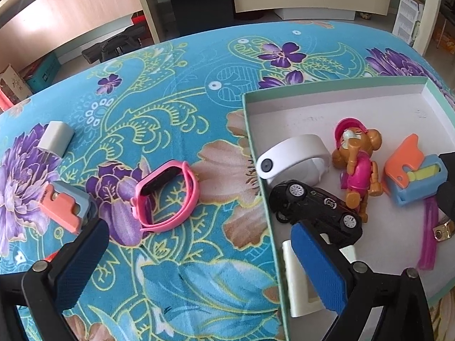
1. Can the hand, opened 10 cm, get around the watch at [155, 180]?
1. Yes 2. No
1
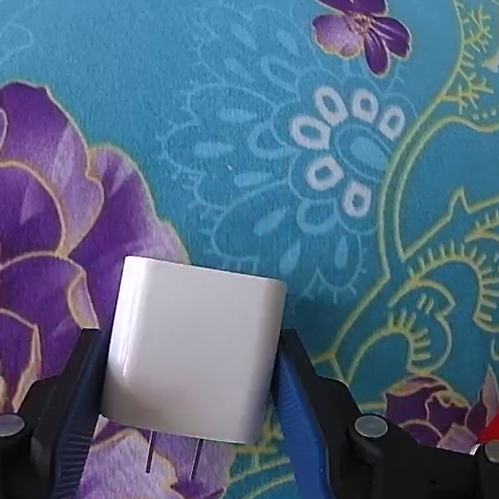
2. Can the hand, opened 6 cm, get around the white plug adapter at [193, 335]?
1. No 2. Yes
2
